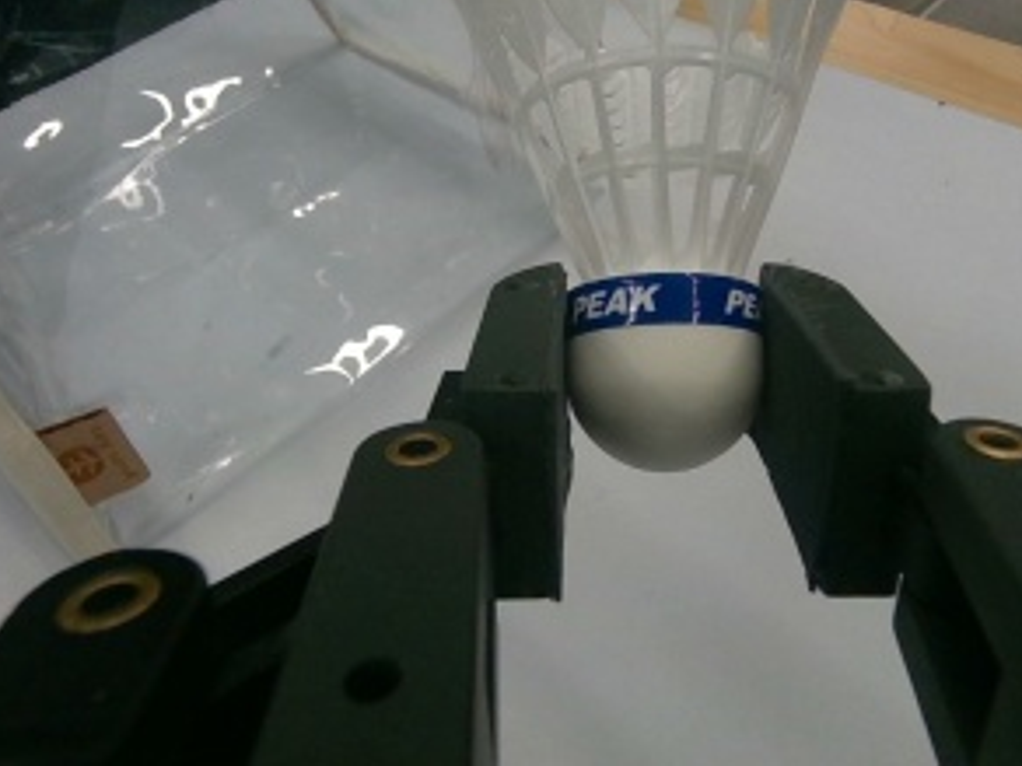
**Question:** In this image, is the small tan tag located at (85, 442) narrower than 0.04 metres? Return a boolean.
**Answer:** True

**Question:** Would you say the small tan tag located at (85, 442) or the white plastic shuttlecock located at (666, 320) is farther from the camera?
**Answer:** In this photo, of the small tan tag located at (85, 442) and the white plastic shuttlecock located at (666, 320), the more distant one is the small tan tag.

